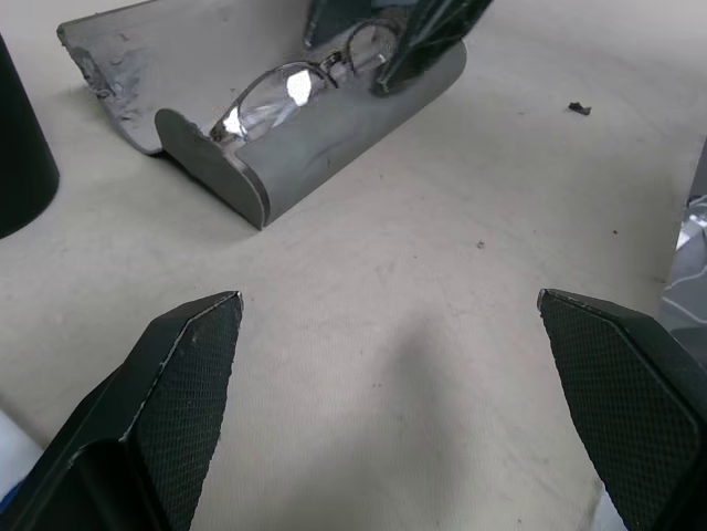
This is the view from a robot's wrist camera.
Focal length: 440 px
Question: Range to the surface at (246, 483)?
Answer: 11.1cm.

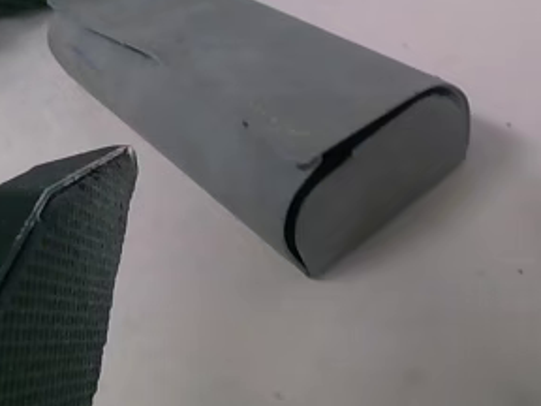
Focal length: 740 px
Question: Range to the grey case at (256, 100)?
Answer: 20.1cm.

